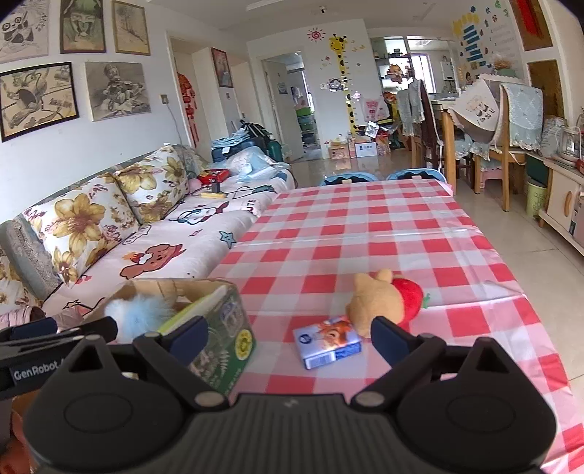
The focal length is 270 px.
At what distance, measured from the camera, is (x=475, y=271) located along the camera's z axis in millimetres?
376

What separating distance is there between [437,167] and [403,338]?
2226mm

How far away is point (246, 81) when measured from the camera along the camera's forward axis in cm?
343.0

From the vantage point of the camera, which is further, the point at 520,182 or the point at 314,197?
the point at 520,182

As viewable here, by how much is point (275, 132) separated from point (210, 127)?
1.588 metres

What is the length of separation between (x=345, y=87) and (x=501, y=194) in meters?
2.886

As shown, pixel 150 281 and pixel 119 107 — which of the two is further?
pixel 119 107

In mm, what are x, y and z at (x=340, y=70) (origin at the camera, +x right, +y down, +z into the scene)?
(746, -2806, 3381)

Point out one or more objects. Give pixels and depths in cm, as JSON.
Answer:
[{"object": "tan plush toy", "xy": [380, 305], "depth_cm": 28.1}, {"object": "checked tablecloth", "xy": [365, 237], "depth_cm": 56.1}, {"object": "small blue-and-orange packet", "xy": [327, 342], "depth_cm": 29.9}]

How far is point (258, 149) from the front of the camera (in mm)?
1858

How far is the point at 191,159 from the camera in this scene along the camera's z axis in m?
1.889

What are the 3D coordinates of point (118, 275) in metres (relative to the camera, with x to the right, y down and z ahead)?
(-0.638, 0.070, 0.864)

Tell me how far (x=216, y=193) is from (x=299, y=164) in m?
3.051

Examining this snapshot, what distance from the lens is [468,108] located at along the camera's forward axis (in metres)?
1.313

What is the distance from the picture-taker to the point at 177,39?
5.972 feet

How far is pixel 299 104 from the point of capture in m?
4.728

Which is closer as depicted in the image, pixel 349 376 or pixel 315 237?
pixel 349 376

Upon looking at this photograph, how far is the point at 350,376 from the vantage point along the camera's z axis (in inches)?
10.92
